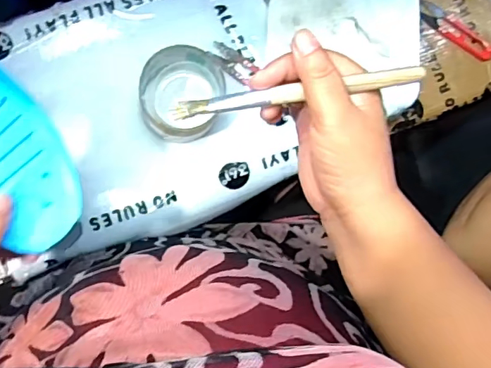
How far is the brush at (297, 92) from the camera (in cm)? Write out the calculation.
Opposite edges: (172, 114), (425, 71)
Real size across the line of sight ≈ 15.9 cm
Size in pixels = √((425 − 172)² + (114 − 71)²) = 257 px
Focal length ≈ 490 px
Distance = focal length × real size ÷ size in pixels = 490 × 15.9 ÷ 257 = 30.3 cm
